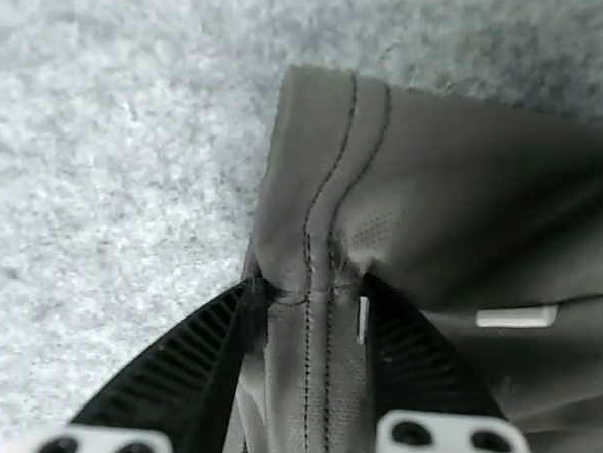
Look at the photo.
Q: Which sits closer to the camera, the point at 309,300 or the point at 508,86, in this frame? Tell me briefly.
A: The point at 508,86 is nearer.
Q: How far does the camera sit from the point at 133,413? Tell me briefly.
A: I'd say 0.083 metres.
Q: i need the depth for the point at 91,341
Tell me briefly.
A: Depth: 0.135 metres.
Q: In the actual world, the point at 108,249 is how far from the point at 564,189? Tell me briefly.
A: Roughly 0.109 metres in a straight line.
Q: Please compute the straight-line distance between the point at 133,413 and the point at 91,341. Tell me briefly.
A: ~0.060 metres
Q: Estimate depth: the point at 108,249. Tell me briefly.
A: 0.115 metres, roughly.
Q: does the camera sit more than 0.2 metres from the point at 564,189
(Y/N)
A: N
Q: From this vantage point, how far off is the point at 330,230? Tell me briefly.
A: Somewhere near 0.110 metres.
